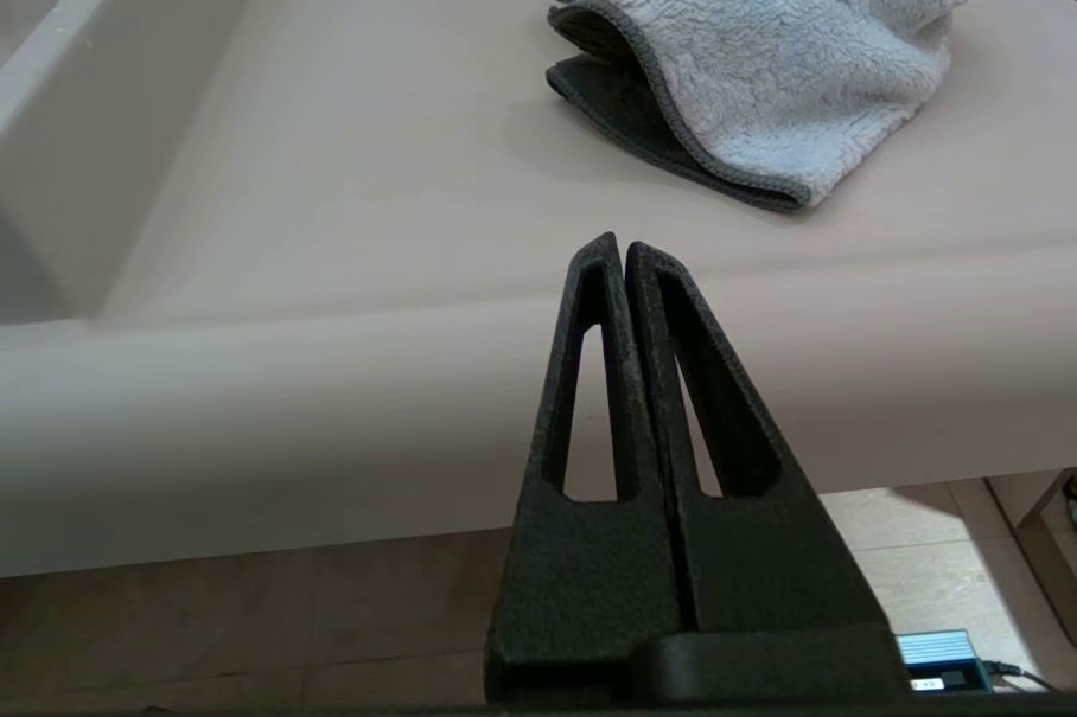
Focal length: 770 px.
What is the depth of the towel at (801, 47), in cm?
26.0
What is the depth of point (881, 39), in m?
0.248
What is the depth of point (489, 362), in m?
0.204
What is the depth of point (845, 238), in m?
0.231
